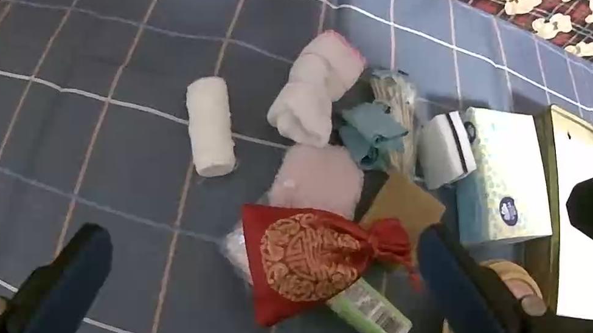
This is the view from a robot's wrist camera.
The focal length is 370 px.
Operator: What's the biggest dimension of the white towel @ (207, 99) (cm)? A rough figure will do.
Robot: Approx. 8 cm
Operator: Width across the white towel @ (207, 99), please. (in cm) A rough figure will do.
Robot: Approx. 3 cm
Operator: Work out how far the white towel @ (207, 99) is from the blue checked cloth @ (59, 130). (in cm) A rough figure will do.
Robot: Approx. 14 cm
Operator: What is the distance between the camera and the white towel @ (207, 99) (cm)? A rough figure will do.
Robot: Approx. 31 cm
